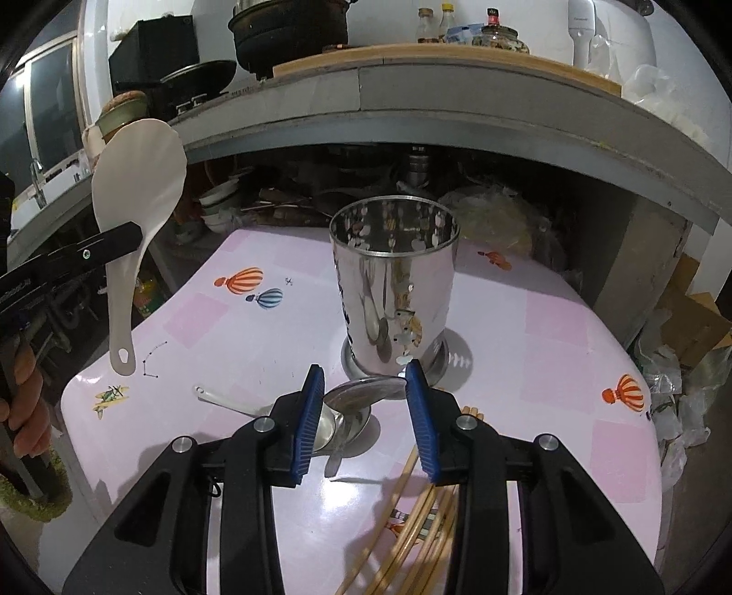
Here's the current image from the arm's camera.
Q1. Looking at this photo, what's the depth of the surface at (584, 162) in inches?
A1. About 9.2 inches.

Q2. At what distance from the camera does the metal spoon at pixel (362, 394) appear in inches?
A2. About 5.7 inches.

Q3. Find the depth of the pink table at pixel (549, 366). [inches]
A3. About 10.8 inches.

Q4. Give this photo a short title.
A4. Gripping utensils in a kitchen

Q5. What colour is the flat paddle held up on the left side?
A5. The paddle is off-white.

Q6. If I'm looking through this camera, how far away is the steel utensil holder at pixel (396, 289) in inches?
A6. About 7.7 inches.

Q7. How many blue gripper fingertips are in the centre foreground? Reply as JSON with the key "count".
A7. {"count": 2}

